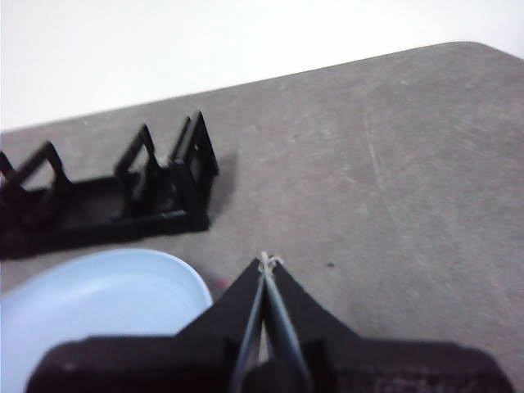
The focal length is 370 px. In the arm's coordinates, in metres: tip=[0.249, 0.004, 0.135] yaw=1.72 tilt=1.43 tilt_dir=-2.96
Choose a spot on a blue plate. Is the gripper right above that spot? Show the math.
Blue plate: at (90, 315)
Where the gripper would land: below the picture
Error right in the picture: about -0.164 m
Error up in the picture: about 0.105 m
Picture right, in the arm's axes = (cos(yaw), sin(yaw)) = (cos(1.72), sin(1.72)) = (-0.149, 0.989)
Picture up, in the arm's axes = (-sin(yaw), cos(yaw)) = (-0.989, -0.149)
Move = error right * picture right + error up * picture up = -0.164 * (-0.149, 0.989) + 0.105 * (-0.989, -0.149) = (-0.079, -0.178) m
Goal = tip + move = (0.249, 0.004) + (-0.079, -0.178) = (0.170, -0.174) m
Distance to move = sqrt((-0.079)^2 + (-0.178)^2) = 0.195 m
Lined up (within 0.02 m)? 0.195 >= 0.02, so no
